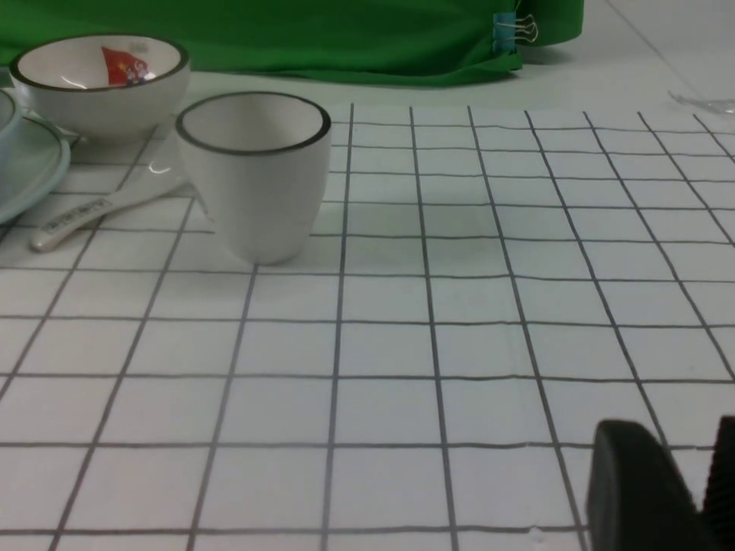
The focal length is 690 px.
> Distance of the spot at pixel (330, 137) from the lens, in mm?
approx. 364 millimetres
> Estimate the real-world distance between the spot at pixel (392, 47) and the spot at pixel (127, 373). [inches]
approx. 16.1 inches
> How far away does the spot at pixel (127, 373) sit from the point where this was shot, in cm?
approx. 33.1 centimetres
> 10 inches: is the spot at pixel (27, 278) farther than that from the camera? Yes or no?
yes
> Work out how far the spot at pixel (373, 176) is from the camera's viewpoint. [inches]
approx. 19.2 inches
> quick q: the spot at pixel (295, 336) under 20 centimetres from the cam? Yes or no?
no
